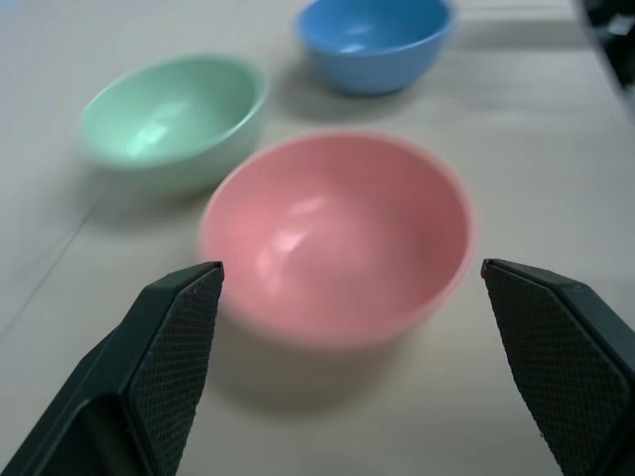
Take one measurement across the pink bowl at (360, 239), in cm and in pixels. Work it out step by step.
Real span: about 13.4 cm
Edges: (199, 239), (471, 239)
Apparent span = 471 - 199 = 272 px
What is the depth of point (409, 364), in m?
0.19
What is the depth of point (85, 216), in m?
0.29
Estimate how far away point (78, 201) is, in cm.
30.6
